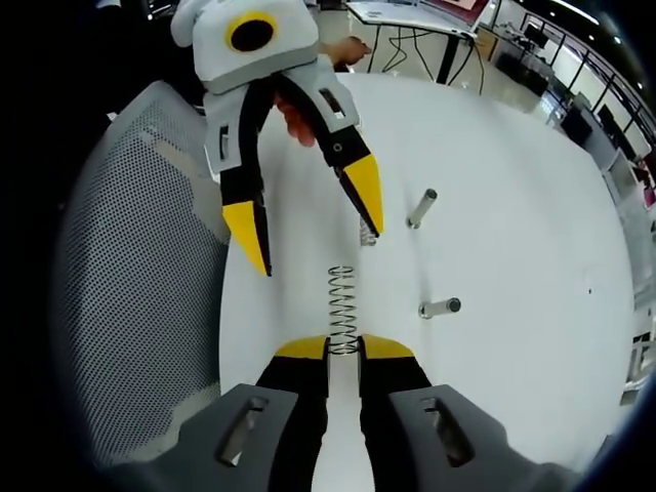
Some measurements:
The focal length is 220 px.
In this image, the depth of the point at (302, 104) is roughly 11.7 cm.
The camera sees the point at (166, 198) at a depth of 17.0 cm.
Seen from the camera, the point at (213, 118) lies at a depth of 10.8 cm.
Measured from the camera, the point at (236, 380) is 16.5 cm away.
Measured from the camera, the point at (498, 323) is 17.9 cm away.
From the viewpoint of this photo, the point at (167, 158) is 16.3 cm away.
